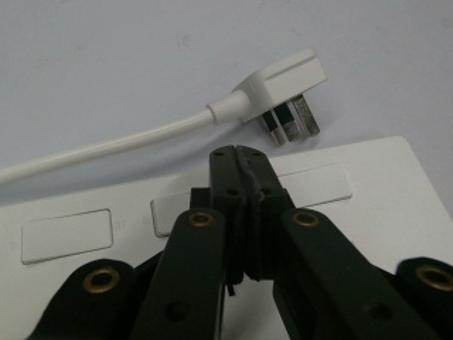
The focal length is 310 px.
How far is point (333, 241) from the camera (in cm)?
6.5
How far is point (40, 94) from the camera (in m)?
0.159
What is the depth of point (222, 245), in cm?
6.4
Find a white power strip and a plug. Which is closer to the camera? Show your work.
White power strip: pixel (10, 250), depth ≈ 10.1 cm
Plug: pixel (275, 87), depth ≈ 12.3 cm
Compare the depths: 10.1 < 12.3
Closer: white power strip
